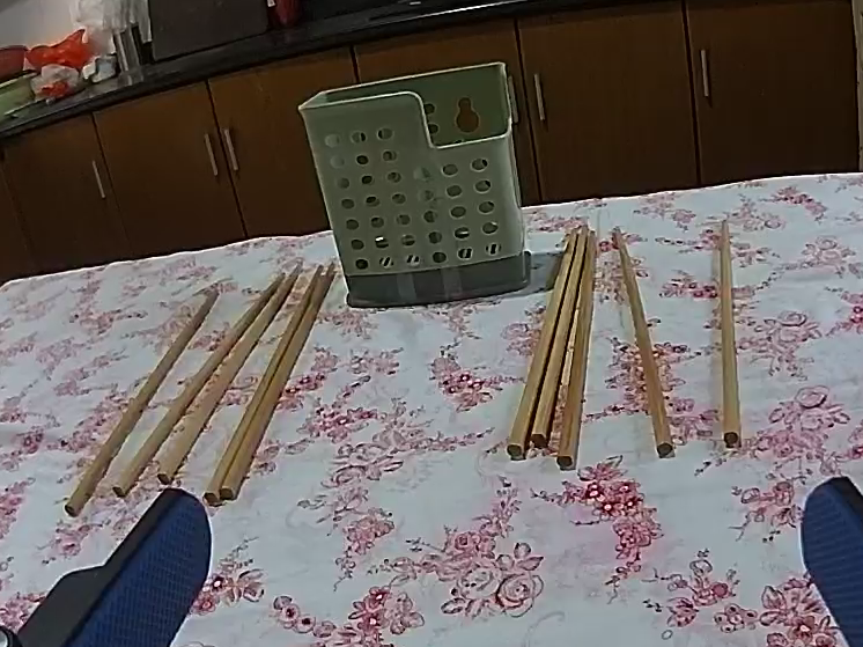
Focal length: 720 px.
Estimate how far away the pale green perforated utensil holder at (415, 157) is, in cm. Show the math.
Physical size ≈ 12.7 cm
Opposite edges: (326, 205), (516, 175)
Size in the image = √((516 − 326)² + (205 − 175)²) = 192 px
Depth = focal length × physical size ÷ size in the image = 720 × 12.7 ÷ 192 = 47.6 cm
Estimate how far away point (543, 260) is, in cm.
51.8
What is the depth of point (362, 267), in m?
0.479
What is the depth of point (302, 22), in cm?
201.9
